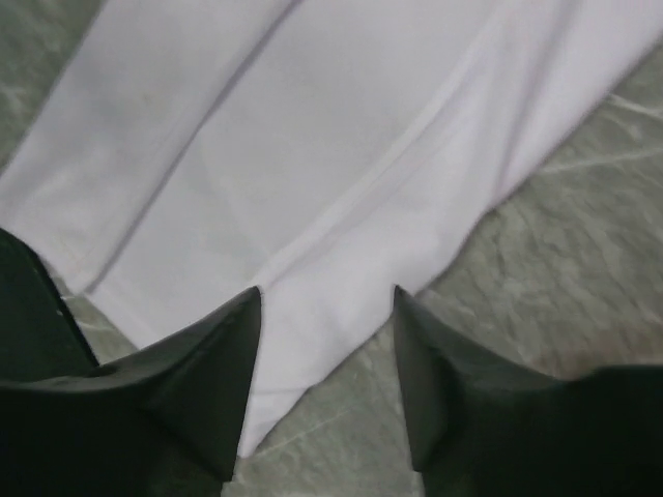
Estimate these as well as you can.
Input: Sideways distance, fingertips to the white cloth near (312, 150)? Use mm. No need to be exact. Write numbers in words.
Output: Left by thirteen millimetres.
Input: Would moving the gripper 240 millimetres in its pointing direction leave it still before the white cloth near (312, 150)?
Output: No.
